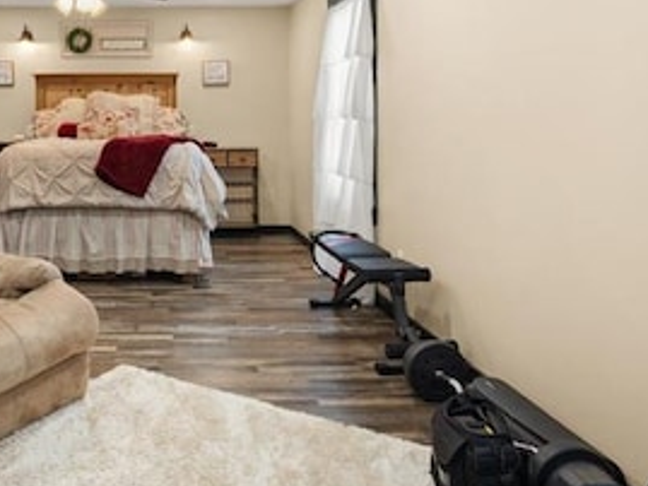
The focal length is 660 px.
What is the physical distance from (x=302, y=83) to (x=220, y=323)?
3.40 m

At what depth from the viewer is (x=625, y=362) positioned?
255cm

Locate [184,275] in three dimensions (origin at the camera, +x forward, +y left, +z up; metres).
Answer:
(5.25, 1.15, -0.26)

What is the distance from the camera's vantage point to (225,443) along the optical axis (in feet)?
8.71

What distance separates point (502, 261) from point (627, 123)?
0.96 m

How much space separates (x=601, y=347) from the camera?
105 inches

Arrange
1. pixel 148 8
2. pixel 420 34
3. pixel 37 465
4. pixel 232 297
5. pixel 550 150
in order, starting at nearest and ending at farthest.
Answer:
pixel 37 465, pixel 550 150, pixel 420 34, pixel 232 297, pixel 148 8

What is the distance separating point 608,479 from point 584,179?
3.47 ft

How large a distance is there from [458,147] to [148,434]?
2056mm

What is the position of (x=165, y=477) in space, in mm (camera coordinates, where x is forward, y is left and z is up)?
(2360, 579, -822)

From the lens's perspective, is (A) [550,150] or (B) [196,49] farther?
(B) [196,49]

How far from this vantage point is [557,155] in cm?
279

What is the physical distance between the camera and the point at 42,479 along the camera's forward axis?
7.34 feet

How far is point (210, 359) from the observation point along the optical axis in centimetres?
356

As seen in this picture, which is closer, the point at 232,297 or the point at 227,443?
the point at 227,443

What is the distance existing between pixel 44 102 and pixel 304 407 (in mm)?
5188

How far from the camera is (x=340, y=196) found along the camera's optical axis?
5378 millimetres

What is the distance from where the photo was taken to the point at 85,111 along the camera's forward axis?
6.42m

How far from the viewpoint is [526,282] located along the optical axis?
307 centimetres

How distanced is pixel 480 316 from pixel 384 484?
3.95 ft

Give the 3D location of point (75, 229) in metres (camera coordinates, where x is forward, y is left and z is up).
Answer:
(5.05, 2.02, 0.10)

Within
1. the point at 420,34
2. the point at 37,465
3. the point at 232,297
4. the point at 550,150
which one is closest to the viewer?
the point at 37,465

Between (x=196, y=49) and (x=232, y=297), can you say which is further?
(x=196, y=49)
